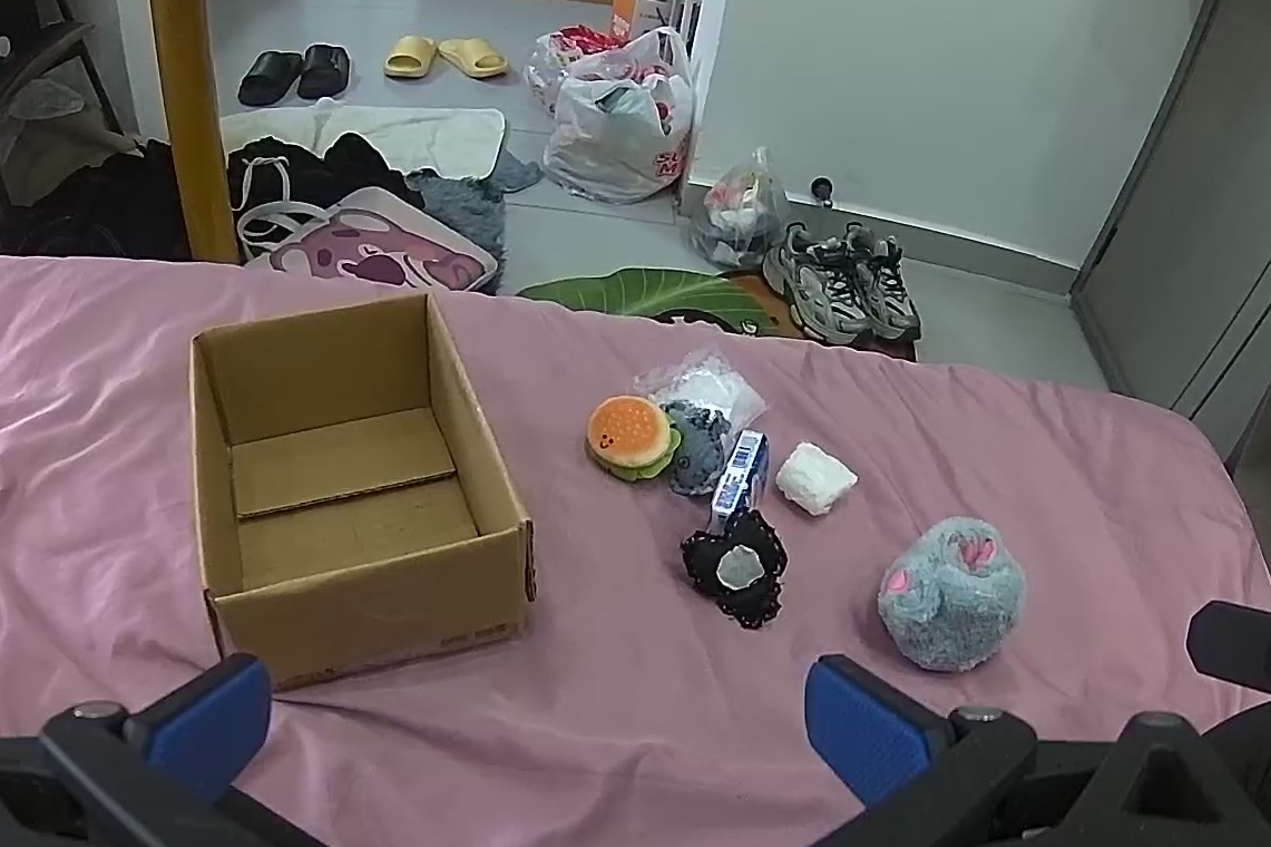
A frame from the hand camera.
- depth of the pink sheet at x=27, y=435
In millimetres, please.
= 503
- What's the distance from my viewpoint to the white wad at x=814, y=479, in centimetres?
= 50.7
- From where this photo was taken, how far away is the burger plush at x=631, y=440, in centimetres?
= 50.6
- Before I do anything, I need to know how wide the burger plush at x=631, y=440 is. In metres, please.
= 0.059
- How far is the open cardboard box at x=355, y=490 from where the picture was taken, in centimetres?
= 49.3
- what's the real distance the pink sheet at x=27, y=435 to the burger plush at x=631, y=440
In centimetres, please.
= 41.6
